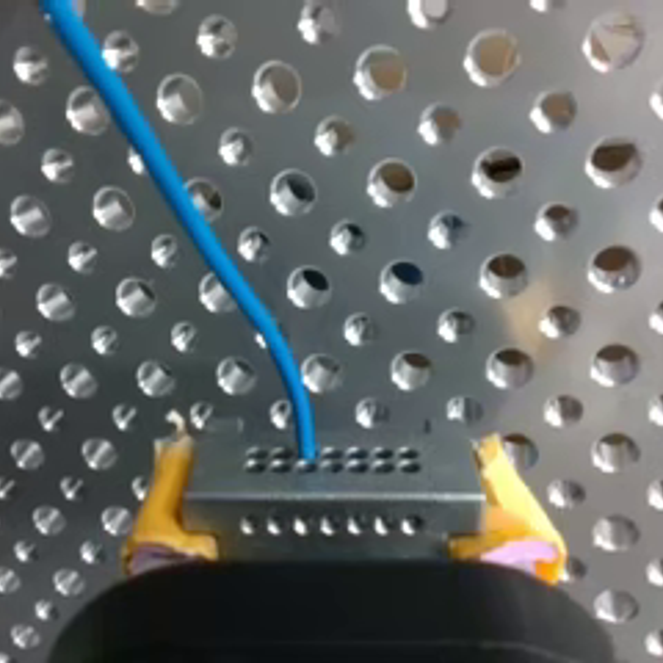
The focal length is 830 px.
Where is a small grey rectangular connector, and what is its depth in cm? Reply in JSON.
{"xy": [374, 504], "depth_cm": 11.3}
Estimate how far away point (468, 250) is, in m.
0.163
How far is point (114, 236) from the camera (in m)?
0.179
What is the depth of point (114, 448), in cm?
20.4
